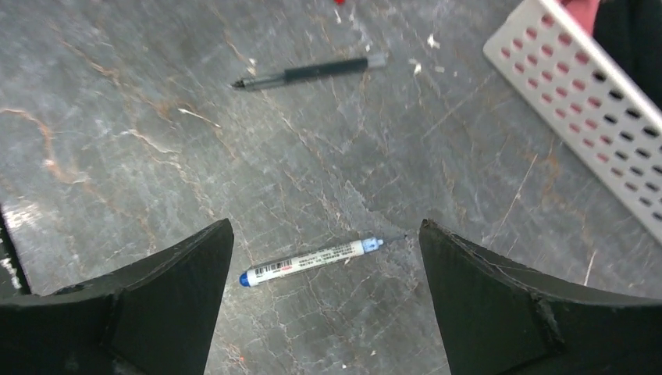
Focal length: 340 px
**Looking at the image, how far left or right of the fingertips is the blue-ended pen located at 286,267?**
3 cm to the left

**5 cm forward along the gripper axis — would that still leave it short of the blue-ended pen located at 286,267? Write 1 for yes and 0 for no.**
0

